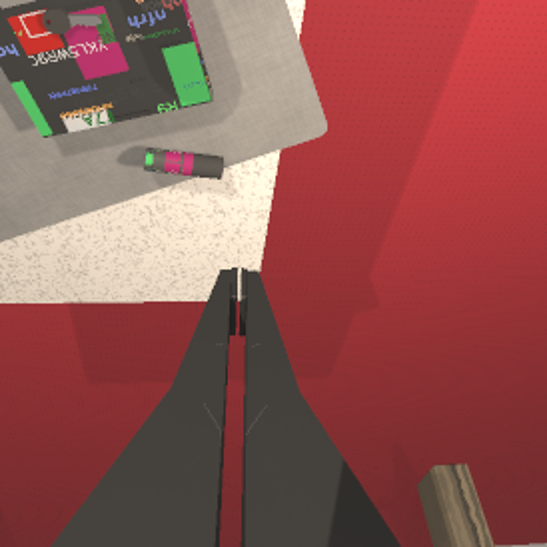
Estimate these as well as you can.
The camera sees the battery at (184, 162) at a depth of 49.0 cm.
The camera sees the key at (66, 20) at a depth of 36.9 cm.
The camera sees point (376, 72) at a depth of 115.8 cm.
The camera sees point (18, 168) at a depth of 49.6 cm.
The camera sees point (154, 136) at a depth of 48.5 cm.
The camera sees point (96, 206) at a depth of 54.6 cm.
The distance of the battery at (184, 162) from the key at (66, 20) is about 15.7 cm.
